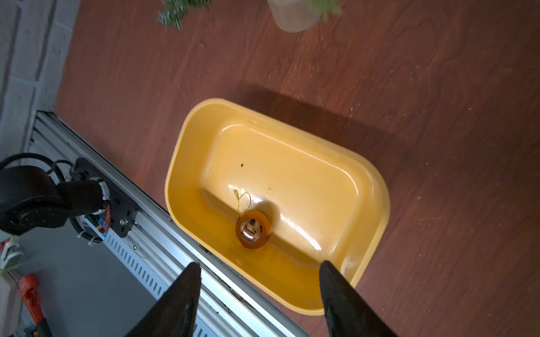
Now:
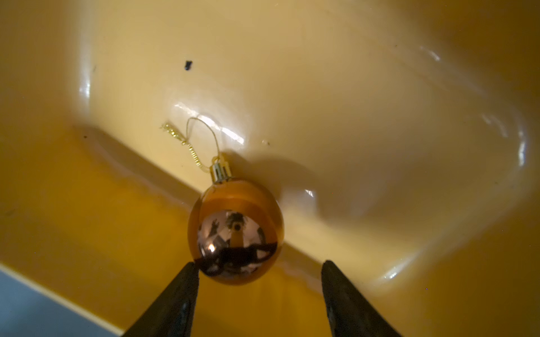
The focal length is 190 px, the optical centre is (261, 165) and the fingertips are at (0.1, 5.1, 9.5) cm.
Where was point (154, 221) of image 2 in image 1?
[224, 226]
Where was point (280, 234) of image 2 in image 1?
[268, 229]
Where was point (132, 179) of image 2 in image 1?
[217, 211]
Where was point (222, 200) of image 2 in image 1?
[248, 215]
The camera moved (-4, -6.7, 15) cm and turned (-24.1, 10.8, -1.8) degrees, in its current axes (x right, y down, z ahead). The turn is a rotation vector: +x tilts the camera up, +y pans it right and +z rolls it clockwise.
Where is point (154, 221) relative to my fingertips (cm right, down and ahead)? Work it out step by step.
In image 1: (224, 226)
Lens distortion: small
Without the rotation = (224, 226) rotated by (24.1, -10.8, 1.8) degrees = (186, 143)
Parallax in y = 143 - 221 = -78 px
Pixels from centre = 143 - 165 = -22 px
Depth = (focal length * move down - pixels from centre * move ahead) / parallax = (190 * (-6.7) - (-22) * 15) / (-78) = (-1273 - (-330)) / (-78) = -943 / (-78) = 12.1 cm
Right of the camera ~ -6.8 cm
Down from the camera ~ 3.3 cm
From the fingertips = (right, down, depth) - fingertips = (-6.8, 3.3, 12.1) - (0.1, 5.1, 9.5) = (-6.9, -1.8, 2.6) cm
Between the fingers? no
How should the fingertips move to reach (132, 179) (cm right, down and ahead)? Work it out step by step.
In image 1: (217, 211)
Lens distortion: small, but non-square pixels can throw off triangulation
Estimated depth ~ 12.1 cm
Right of the camera = (x - centre x) * depth / focal length = (132 - 261) * 12.1 / 190 = -8.2 cm
Down from the camera = (y - centre y) * depth / focal length = (179 - 165) * 12.1 / 190 = 0.9 cm
From the fingertips = (right, down, depth) - fingertips = (-8.2, 0.9, 12.1) - (0.1, 5.1, 9.5) = (-8.3, -4.2, 2.6) cm
Between the fingers? no
